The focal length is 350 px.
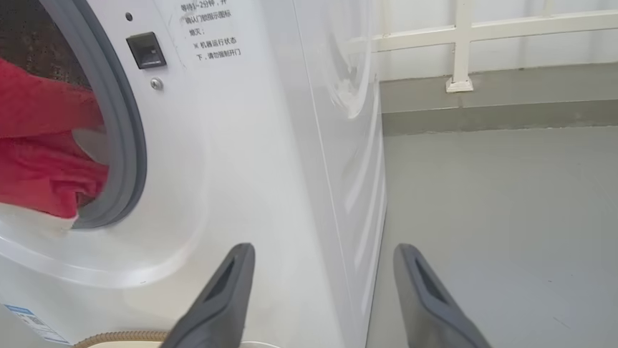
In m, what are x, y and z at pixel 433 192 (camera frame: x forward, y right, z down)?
(0.736, 0.264, 0.041)

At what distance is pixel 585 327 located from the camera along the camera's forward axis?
1.446 feet

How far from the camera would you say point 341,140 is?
333mm

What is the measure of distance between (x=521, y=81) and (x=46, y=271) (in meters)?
1.082

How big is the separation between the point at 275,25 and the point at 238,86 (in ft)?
0.130

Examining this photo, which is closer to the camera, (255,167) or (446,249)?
(255,167)

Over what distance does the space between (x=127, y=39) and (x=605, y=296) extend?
64.6cm

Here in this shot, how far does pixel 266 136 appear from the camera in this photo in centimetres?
22.4

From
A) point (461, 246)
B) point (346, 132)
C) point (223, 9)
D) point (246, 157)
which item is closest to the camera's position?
point (223, 9)

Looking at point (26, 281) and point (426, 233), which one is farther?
point (426, 233)

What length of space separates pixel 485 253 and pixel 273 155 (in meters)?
0.497

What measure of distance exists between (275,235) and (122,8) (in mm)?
183

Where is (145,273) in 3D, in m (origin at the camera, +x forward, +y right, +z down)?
(0.377, -0.179, 0.110)

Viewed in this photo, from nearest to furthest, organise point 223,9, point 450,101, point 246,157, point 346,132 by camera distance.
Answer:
point 223,9 < point 246,157 < point 346,132 < point 450,101

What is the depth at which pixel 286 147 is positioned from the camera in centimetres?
22.6

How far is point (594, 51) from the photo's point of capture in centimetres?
91.9

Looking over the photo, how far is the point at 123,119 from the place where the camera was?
26.7 centimetres

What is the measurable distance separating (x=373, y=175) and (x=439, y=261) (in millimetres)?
201

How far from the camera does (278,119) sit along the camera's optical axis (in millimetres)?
217

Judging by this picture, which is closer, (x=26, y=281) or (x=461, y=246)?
(x=26, y=281)

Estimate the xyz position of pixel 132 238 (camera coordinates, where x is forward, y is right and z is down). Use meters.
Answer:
(0.360, -0.183, 0.068)

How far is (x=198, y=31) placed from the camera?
19.7 centimetres

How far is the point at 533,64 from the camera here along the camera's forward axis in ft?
3.176
